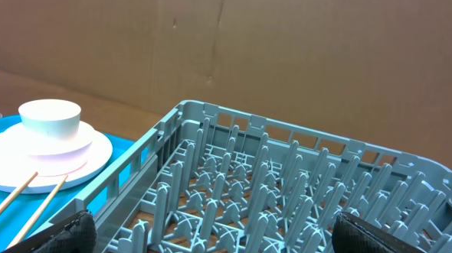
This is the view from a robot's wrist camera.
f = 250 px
- Is the target, the white bowl at x=50, y=115, left or right of where the fingers are?
A) left
B) right
- A) left
